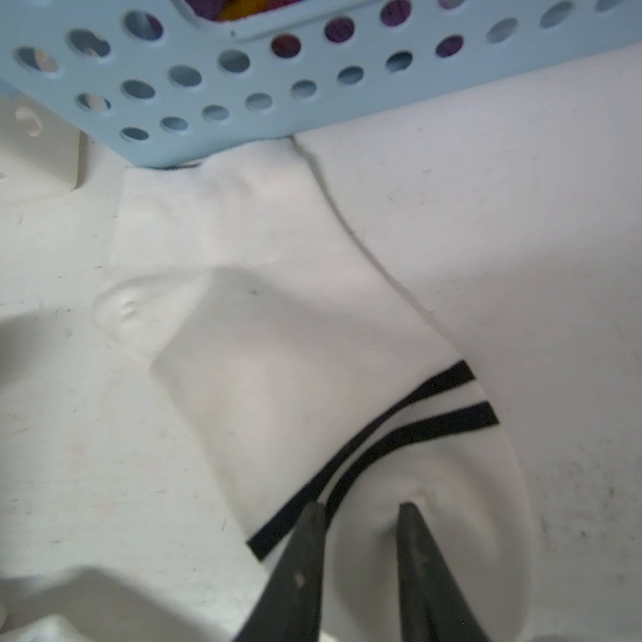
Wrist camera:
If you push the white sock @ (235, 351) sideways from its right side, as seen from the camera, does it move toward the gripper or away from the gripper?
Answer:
away from the gripper
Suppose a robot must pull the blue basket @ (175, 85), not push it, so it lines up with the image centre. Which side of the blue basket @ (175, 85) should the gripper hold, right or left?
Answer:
right
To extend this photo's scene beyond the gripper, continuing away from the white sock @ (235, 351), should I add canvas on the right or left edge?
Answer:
right
